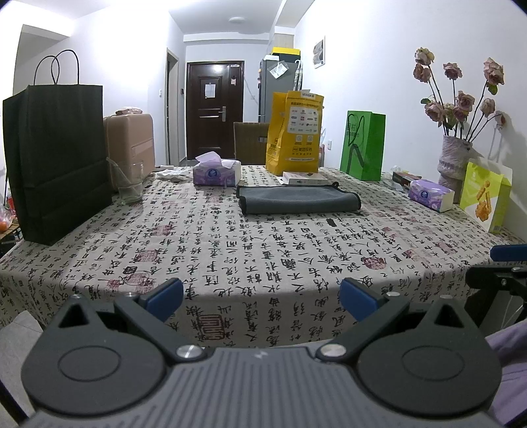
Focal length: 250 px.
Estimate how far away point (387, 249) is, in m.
0.418
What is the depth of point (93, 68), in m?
1.583
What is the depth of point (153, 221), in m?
0.495
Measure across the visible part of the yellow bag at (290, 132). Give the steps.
True size ≈ 19.3 cm
Opposite edges: (268, 131), (320, 135)
Apparent size = √((320 - 268)² + (135 - 131)²) = 52 px
